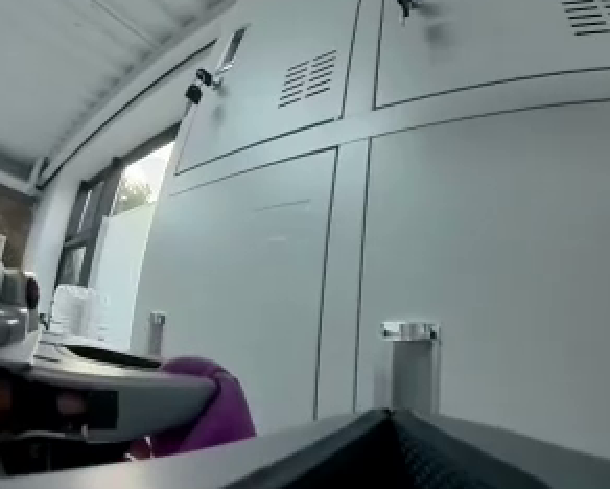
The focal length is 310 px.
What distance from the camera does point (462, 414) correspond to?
0.495 feet

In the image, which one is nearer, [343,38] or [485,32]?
[485,32]

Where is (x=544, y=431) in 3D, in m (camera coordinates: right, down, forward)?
(0.121, 0.103, 0.121)

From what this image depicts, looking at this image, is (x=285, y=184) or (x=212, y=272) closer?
(x=285, y=184)

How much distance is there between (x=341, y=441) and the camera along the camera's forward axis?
85 mm

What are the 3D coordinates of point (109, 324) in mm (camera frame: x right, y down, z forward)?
(-1330, 520, 2061)

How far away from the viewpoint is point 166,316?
347mm

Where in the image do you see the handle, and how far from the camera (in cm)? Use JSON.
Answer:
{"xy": [408, 360], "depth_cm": 17.9}

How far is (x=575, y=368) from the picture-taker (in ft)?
0.39

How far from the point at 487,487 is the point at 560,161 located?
18.9 centimetres

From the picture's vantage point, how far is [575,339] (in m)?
0.12

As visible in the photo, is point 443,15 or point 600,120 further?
point 443,15

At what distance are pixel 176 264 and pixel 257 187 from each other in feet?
0.44

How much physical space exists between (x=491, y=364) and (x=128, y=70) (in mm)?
2729

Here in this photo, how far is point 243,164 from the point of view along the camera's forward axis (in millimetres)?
337

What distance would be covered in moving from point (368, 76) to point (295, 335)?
0.772 ft

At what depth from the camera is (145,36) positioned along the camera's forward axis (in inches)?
71.21

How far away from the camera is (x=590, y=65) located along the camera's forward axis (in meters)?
0.15

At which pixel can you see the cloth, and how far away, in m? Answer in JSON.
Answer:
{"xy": [226, 414], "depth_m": 0.167}
